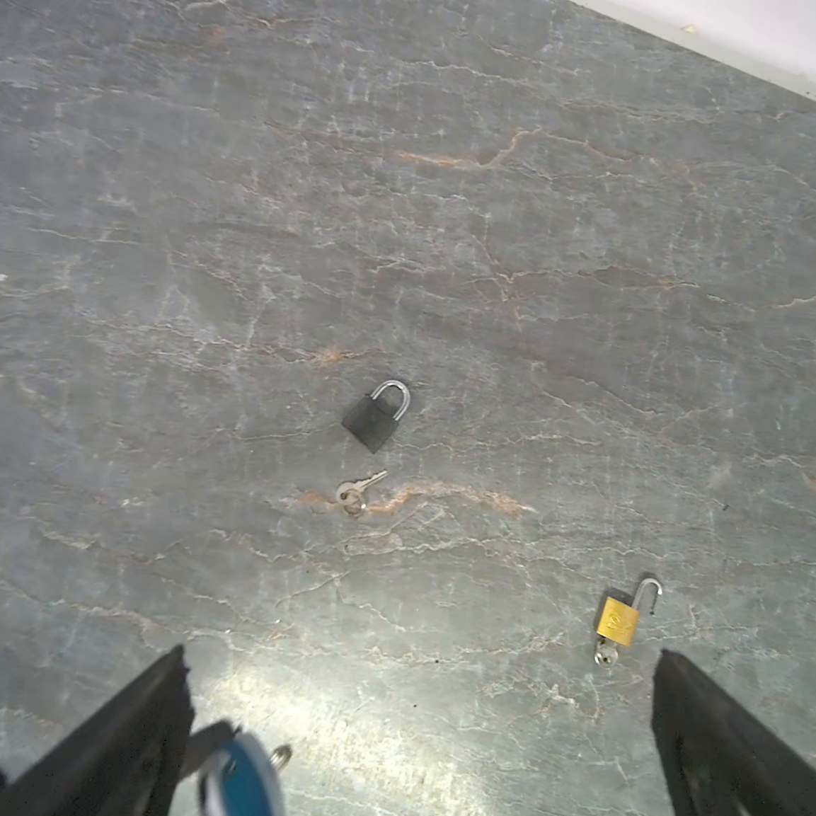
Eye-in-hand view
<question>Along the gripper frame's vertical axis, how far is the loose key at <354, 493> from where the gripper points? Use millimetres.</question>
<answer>The TCP, moving up or down in the gripper frame to center on the loose key at <354, 493>, needs to go 118 millimetres down.</answer>
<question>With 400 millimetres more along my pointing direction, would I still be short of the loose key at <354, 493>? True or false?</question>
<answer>False.</answer>
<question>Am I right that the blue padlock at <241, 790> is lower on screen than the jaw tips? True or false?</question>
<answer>True.</answer>
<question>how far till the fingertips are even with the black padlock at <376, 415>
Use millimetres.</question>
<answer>243 millimetres along the approach axis.</answer>
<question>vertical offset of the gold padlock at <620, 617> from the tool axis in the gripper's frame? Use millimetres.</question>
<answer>In the end effector's frame, the vertical correction needed to align with the gold padlock at <620, 617> is 180 millimetres down.</answer>
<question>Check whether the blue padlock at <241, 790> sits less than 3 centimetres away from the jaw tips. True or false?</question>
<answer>False.</answer>
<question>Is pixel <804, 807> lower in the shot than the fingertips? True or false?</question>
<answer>True.</answer>
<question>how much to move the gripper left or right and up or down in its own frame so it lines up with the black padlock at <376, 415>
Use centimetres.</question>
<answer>You'd move 2.8 centimetres to the left and 7.1 centimetres down.</answer>
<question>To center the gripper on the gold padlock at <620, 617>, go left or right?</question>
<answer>Right, as far as I can tell.</answer>
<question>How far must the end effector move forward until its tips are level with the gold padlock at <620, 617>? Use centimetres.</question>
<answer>Around 17.0 centimetres forward.</answer>
